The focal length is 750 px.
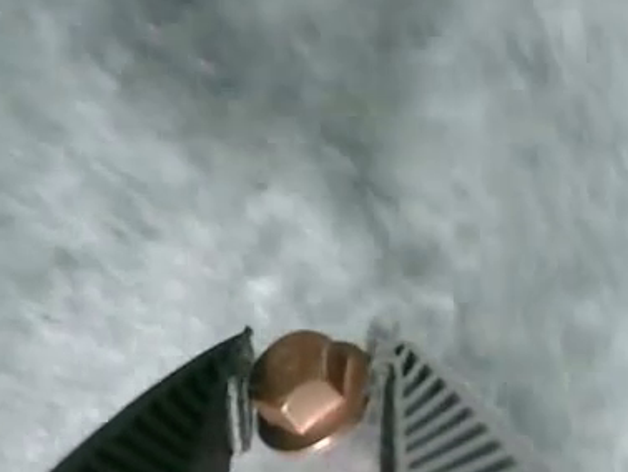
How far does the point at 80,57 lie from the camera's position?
146 mm

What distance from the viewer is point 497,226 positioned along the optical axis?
0.574ft

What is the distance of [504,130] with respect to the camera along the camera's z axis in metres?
0.17

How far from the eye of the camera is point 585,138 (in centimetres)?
17.6

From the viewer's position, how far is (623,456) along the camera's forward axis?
0.646ft

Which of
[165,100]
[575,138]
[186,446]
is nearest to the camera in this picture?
[186,446]

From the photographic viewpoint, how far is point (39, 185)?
148mm

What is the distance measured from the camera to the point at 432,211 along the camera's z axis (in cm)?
17.0

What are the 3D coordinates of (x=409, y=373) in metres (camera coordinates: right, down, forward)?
(0.015, 0.022, 0.118)

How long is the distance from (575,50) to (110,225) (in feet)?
0.36

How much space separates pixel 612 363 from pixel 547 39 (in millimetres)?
82

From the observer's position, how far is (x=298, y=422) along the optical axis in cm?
11.9

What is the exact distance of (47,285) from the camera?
0.15m

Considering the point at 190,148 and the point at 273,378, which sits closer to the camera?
the point at 273,378

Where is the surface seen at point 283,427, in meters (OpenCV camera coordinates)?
(-0.005, 0.031, 0.121)

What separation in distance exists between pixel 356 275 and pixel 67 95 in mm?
72

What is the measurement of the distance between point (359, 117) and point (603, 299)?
0.08 metres

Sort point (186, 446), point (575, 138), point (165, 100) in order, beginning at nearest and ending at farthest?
point (186, 446), point (165, 100), point (575, 138)

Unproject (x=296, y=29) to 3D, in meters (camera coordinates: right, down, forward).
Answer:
(-0.004, -0.042, 0.155)

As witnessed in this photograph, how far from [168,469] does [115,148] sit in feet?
0.24

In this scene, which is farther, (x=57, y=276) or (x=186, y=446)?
(x=57, y=276)

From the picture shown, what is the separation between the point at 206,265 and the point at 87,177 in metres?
0.03
